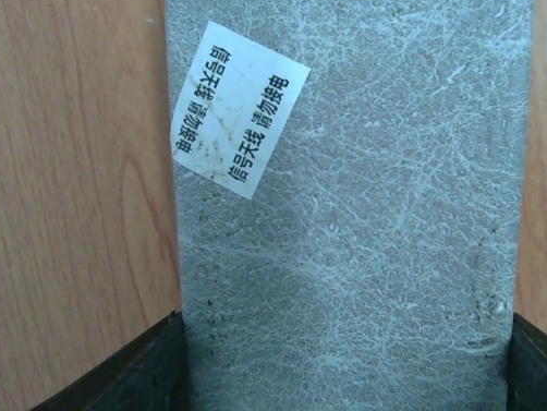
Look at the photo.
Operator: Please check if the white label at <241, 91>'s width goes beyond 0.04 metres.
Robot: Nope.
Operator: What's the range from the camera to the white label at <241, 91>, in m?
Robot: ~0.071 metres.
